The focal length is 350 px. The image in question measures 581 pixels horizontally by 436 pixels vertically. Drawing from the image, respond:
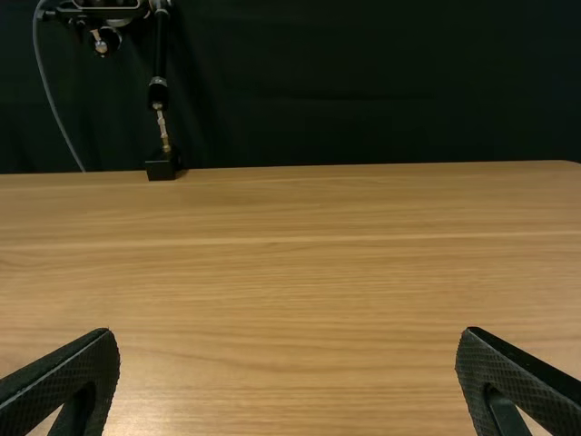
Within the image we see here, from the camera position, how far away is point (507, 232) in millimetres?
418

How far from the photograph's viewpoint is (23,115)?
69.7 centimetres

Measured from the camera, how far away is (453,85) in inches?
25.17

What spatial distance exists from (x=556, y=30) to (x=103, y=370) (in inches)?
31.31

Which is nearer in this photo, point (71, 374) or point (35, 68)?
point (71, 374)

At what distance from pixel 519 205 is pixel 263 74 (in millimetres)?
472

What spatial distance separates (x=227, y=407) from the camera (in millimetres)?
243

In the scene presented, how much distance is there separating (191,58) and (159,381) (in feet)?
1.89

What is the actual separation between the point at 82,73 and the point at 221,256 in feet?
1.67

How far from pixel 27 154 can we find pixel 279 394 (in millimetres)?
772

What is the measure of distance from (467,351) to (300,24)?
0.64 metres

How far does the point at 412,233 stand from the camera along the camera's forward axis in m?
0.42

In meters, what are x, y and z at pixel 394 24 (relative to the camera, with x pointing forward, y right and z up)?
(0.600, 0.189, 0.337)

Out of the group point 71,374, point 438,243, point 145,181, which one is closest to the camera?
point 71,374

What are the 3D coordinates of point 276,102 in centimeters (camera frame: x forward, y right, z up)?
(67.3, -1.6, 22.5)

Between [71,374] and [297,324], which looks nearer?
[71,374]

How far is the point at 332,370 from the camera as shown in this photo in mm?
265

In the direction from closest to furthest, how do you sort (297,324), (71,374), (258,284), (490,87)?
(71,374) → (297,324) → (258,284) → (490,87)

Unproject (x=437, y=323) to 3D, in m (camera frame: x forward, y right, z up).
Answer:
(0.301, 0.131, -0.089)

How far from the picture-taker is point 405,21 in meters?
0.60

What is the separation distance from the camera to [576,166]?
22.87 inches

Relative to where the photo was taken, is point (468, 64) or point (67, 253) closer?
point (67, 253)

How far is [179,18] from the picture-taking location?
618mm
